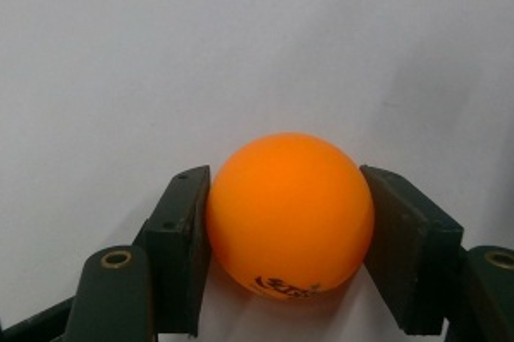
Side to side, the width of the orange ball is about 3.4 cm.
